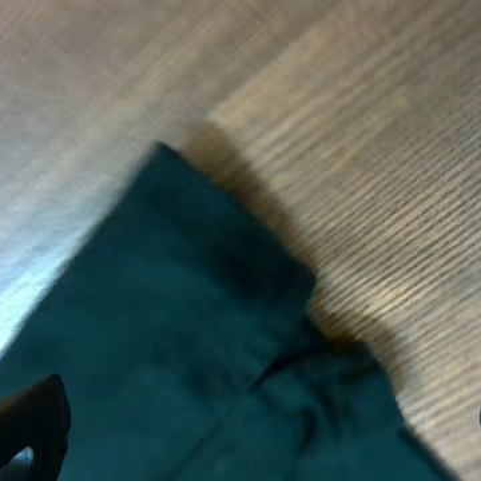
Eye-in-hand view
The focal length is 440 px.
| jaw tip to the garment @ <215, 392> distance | 6.7 centimetres. |
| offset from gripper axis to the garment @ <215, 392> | 2.5 centimetres left, 4.3 centimetres down. |
